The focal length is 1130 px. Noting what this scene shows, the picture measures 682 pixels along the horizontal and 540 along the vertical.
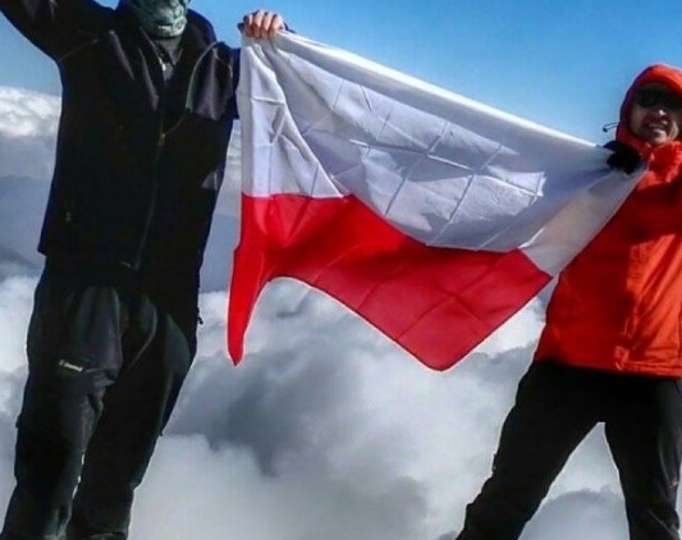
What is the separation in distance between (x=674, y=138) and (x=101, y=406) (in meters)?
3.77

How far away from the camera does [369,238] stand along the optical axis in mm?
7512

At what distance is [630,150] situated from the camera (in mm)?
6905

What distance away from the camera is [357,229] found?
7.50 metres

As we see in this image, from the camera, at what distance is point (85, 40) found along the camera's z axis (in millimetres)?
6203

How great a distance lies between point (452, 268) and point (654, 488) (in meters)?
1.90

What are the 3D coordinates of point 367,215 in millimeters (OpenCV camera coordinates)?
(178, -361, 7486)

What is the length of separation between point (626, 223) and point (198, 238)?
2.55 m

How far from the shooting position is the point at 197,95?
6.35 meters

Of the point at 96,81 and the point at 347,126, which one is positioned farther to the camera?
the point at 347,126

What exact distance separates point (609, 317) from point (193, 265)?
7.99 feet

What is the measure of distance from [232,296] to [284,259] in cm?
55

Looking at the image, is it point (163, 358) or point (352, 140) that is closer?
point (163, 358)

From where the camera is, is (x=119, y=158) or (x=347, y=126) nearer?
(x=119, y=158)

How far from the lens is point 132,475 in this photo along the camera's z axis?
250 inches

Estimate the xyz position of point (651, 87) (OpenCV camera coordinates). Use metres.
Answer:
(1.86, -1.09, 6.78)

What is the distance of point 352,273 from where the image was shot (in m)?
7.56

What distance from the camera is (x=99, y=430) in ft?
20.6

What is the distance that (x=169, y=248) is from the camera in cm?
619

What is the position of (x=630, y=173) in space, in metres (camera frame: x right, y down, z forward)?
(1.75, -0.58, 6.85)

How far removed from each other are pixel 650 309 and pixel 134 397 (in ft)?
9.88
